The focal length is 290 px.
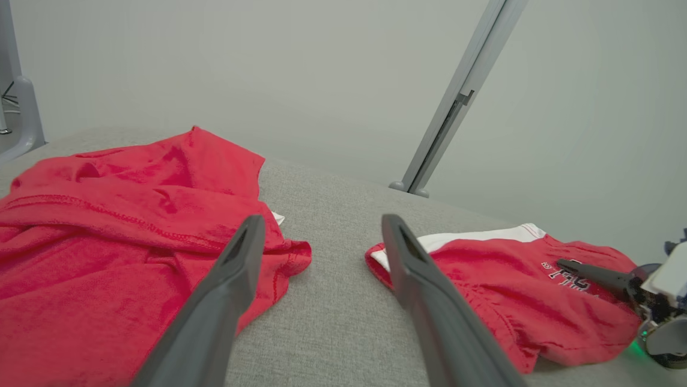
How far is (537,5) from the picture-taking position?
0.590 metres

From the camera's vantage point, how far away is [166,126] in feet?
2.283

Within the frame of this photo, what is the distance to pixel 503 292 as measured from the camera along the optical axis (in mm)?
225

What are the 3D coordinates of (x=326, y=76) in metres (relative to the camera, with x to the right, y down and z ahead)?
(-0.039, -0.255, 0.650)

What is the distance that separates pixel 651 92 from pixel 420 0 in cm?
56.9

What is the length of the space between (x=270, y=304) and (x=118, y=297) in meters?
0.084

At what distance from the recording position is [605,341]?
24.5cm

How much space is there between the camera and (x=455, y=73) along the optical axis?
0.653 meters

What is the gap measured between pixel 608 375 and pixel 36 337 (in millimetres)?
396

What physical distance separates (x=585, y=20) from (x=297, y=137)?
2.123 feet

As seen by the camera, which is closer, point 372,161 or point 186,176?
point 186,176

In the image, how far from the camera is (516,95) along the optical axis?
0.676 m

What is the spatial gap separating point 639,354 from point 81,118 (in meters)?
1.076

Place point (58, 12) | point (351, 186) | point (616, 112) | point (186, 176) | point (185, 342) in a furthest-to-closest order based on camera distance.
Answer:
point (616, 112) → point (58, 12) → point (351, 186) → point (186, 176) → point (185, 342)

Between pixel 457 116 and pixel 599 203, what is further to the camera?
pixel 599 203

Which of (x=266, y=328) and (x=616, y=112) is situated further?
(x=616, y=112)

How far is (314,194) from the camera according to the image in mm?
346

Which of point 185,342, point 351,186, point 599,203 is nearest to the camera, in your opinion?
point 185,342

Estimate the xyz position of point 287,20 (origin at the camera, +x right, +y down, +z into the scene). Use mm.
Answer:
(-113, -350, 594)

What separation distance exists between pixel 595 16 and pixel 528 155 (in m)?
0.305

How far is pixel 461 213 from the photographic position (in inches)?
17.46

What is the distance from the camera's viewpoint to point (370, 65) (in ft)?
2.104

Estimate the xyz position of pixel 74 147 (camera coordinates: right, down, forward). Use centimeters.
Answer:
(-29.7, -5.1, 30.5)
